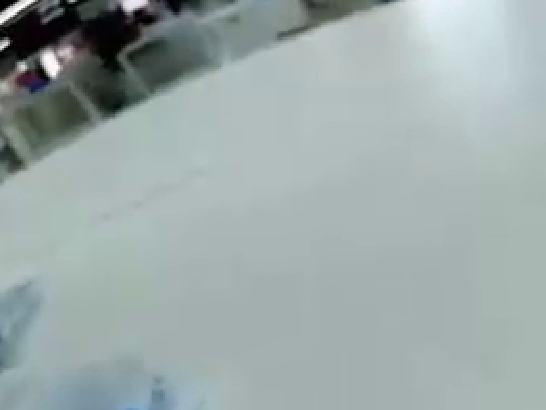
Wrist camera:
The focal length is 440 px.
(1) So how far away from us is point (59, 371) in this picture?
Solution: 26 centimeters
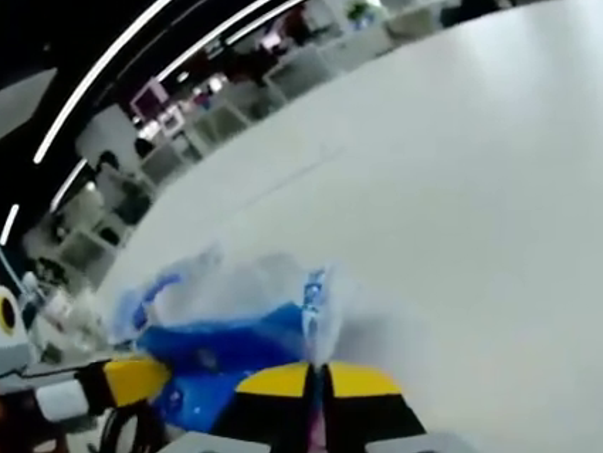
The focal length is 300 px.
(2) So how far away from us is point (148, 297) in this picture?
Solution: 38 centimeters
